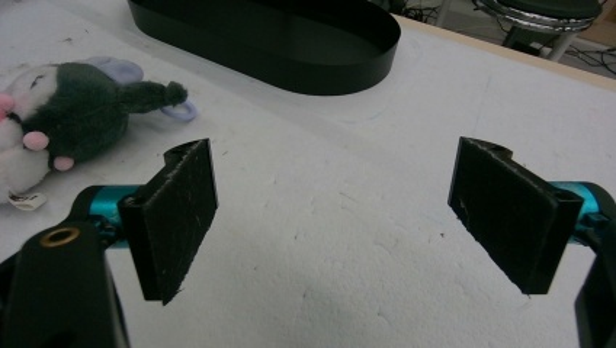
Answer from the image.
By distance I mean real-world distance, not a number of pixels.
Euclidean the spot at x=349, y=231–the spot at x=249, y=253: 0.058 m
depth of the spot at x=397, y=168: 0.219 m
the spot at x=349, y=231 camera range: 0.183 m
